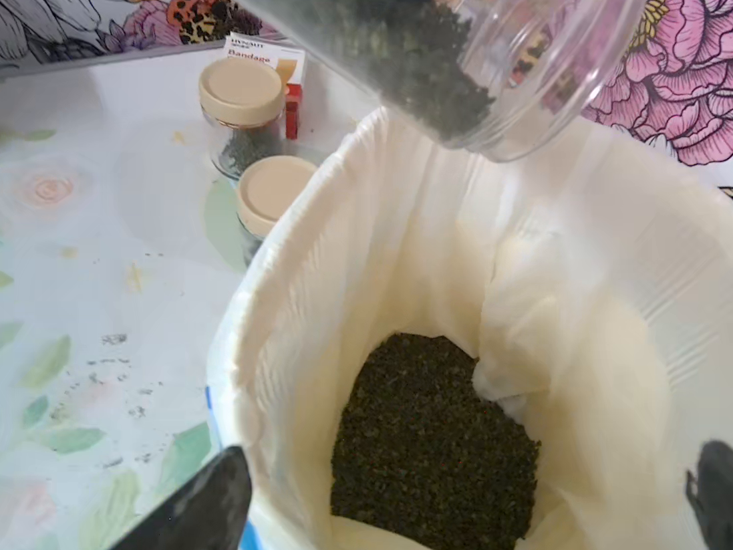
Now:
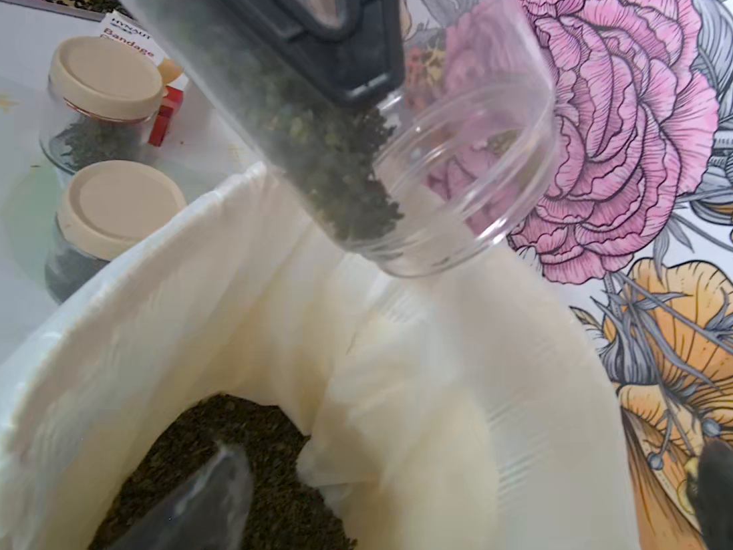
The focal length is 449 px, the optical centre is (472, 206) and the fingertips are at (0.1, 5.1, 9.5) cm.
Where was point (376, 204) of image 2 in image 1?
[466, 94]
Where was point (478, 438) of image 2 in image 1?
[637, 336]
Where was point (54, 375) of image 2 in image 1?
[255, 327]
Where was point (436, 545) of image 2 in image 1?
[615, 438]
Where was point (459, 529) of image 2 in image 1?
[635, 421]
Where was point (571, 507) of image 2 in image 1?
out of view
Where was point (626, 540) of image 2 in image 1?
out of view
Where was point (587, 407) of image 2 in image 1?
out of view
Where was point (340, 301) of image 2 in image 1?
[474, 232]
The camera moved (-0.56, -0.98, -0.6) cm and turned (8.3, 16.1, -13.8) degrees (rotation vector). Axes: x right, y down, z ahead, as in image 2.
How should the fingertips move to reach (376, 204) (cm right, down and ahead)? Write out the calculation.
Same point in image 1: (466, 94)
Lens distortion: small, but non-square pixels can throw off triangulation
Depth ≈ 10.9 cm
Right of the camera = (x - centre x) · depth / focal length = (376 - 472) · 10.9 / 449 = -2.3 cm
Down from the camera = (y - centre y) · depth / focal length = (204 - 206) · 10.9 / 449 = 0.0 cm
From the fingertips = (right, down, depth) - fingertips = (-2.3, 0.0, 10.9) - (0.1, 5.1, 9.5) = (-2.4, -5.1, 1.4) cm
Would closing now pinch that exact spot? no
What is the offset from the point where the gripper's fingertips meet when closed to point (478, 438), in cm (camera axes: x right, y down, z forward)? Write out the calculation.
Same point in image 1: (637, 336)
Lens distortion: small, but non-square pixels can throw off triangulation
Depth ≈ 32.6 cm
Right of the camera ≈ 0.4 cm
Down from the camera ≈ 15.6 cm
From the fingertips = (right, down, depth) - fingertips = (0.4, 15.6, 32.6) - (0.1, 5.1, 9.5) = (0.3, 10.5, 23.1) cm
Would closing now pinch that exact spot? no
